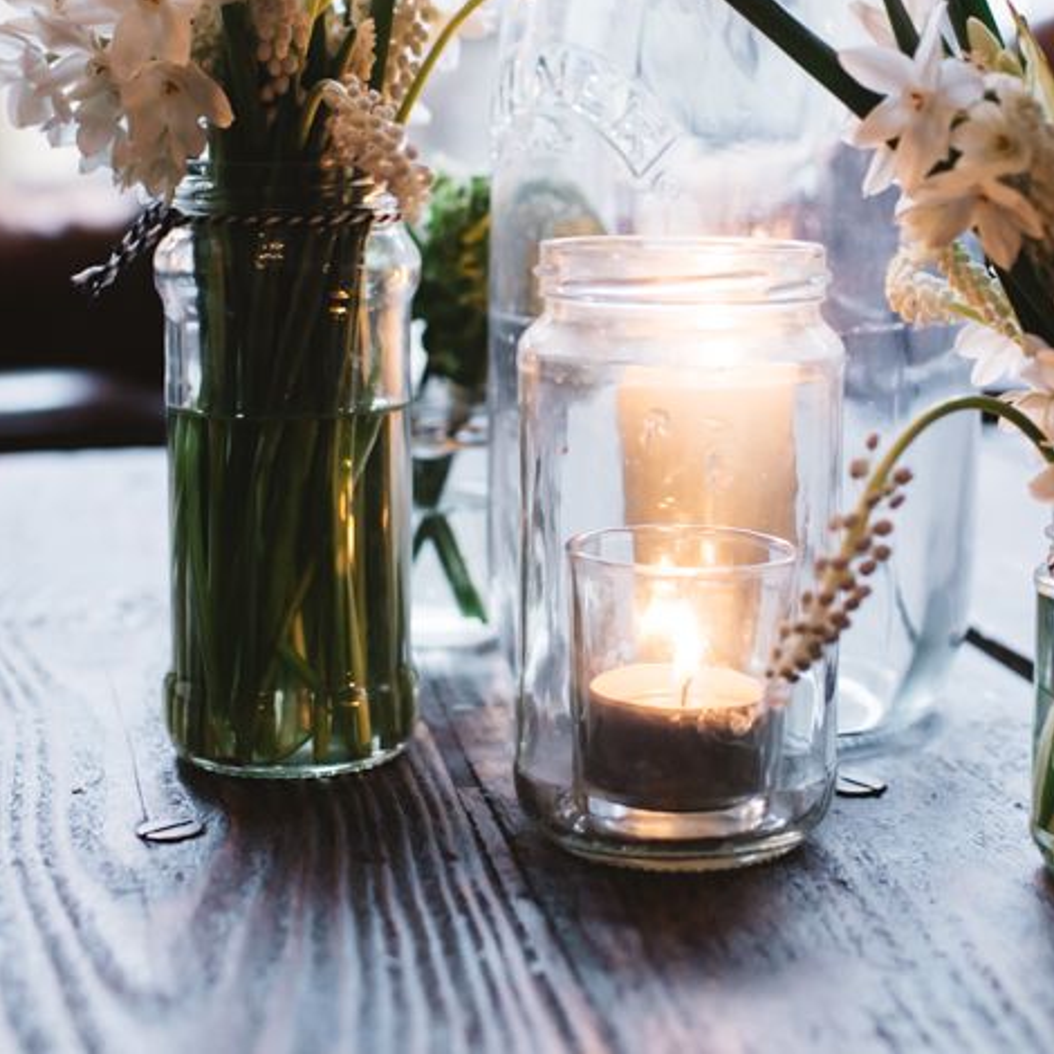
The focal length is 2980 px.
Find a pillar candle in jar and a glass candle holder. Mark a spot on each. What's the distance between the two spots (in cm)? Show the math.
Pillar candle in jar: pixel (709, 447), depth: about 74.0 cm
Glass candle holder: pixel (673, 467), depth: about 74.4 cm
Difference in the image plane: about 1.0 cm
Depth difference = 74.4 - 74.0 = 0.4 cm
Distance = sqrt(difference in the image plane^2 + depth difference^2) = sqrt(1.0^2 + 0.4^2) = 1.1 cm
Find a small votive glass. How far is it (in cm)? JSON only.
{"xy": [680, 696], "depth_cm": 69.7}
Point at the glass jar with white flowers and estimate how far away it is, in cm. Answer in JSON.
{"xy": [241, 142], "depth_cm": 75.2}
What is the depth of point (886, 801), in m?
0.757
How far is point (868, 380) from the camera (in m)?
0.822
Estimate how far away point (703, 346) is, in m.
0.733
